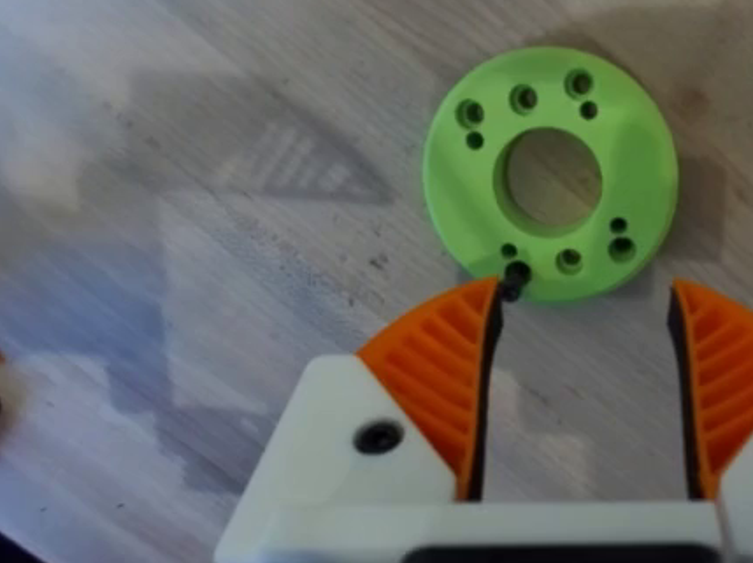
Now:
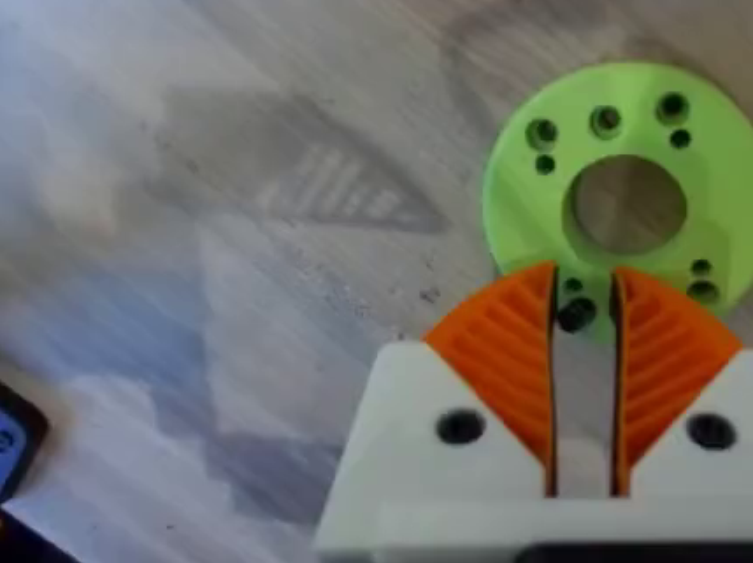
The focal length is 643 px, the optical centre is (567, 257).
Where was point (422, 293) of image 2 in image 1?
[370, 260]
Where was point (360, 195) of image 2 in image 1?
[313, 169]
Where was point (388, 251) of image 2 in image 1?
[337, 220]
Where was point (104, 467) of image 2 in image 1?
[56, 446]
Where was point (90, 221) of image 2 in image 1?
[53, 199]
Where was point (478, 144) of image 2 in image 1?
[419, 119]
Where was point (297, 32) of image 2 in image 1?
[255, 20]
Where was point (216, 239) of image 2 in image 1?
[175, 213]
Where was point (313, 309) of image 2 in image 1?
[266, 278]
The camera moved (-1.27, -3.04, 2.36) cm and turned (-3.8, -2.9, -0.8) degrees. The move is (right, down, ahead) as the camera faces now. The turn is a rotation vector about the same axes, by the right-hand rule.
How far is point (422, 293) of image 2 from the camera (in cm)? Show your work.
Same point in image 1: (370, 260)
Lens distortion: small
Without the rotation = (370, 260) rotated by (3.8, 2.9, 0.8) degrees = (405, 215)
Shift in y = 215 - 293 = -78 px
Pixels from centre = 215 - 257 = -42 px
Depth = (focal length × move down - pixels from centre × move ahead) / shift = (643 × (-3.04) - (-42) × 2.36) / (-78) = (-1954.72 - (-99.12)) / (-78) = -1855.6 / (-78) = 23.8 cm
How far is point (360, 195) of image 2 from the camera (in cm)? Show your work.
Same point in image 1: (313, 169)
Lens distortion: small
Without the rotation = (313, 169) rotated by (3.8, 2.9, 0.8) degrees = (349, 124)
Shift in y = 124 - 195 = -71 px
Pixels from centre = 124 - 257 = -133 px
Depth = (focal length × move down - pixels from centre × move ahead) / shift = (643 × (-3.04) - (-133) × 2.36) / (-71) = (-1954.72 - (-313.88)) / (-71) = -1640.84 / (-71) = 23.1 cm
